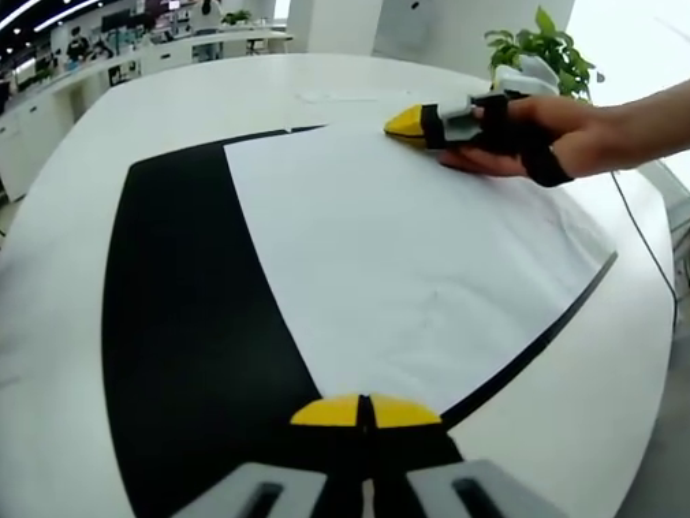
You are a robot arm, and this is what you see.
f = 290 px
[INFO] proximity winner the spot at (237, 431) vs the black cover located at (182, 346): spot at (237, 431)
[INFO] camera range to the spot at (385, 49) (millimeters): 2834
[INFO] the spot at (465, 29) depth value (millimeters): 1966
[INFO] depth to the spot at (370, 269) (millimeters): 175
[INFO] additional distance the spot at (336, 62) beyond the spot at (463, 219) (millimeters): 506
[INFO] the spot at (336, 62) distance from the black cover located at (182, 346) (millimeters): 874
